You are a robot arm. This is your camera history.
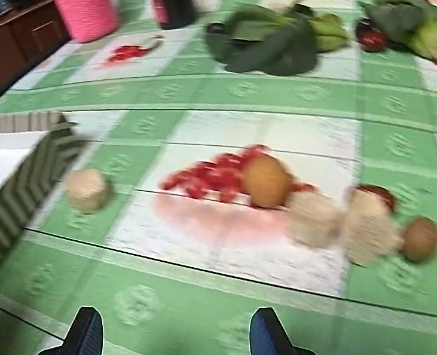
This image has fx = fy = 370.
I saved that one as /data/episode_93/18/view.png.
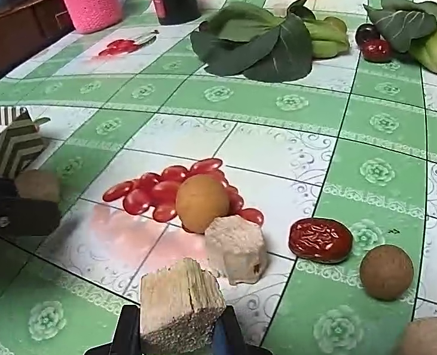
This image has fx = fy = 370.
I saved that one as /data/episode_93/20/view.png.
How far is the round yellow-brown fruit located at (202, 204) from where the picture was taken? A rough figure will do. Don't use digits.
seventeen centimetres

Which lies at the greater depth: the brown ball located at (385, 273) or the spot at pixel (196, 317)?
the brown ball located at (385, 273)

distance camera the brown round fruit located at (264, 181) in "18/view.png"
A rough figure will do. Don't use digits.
nineteen centimetres

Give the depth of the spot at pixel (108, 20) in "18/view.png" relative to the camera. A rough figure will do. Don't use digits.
fifty-one centimetres

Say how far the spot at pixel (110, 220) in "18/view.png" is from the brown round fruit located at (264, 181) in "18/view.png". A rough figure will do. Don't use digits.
ten centimetres

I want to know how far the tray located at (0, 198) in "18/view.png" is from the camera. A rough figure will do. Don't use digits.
twenty-one centimetres

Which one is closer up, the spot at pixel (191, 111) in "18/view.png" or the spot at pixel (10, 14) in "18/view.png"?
the spot at pixel (191, 111) in "18/view.png"

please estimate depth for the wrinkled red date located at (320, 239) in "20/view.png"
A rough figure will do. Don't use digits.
fifteen centimetres

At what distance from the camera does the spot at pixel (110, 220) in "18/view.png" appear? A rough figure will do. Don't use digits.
twenty-two centimetres

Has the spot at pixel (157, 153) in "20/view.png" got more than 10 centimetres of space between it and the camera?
yes

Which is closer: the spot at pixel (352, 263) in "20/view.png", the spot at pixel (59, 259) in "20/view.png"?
the spot at pixel (352, 263) in "20/view.png"

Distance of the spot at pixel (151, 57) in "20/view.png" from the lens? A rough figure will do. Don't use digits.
thirty-seven centimetres

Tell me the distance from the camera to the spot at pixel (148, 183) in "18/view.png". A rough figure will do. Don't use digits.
twenty-four centimetres

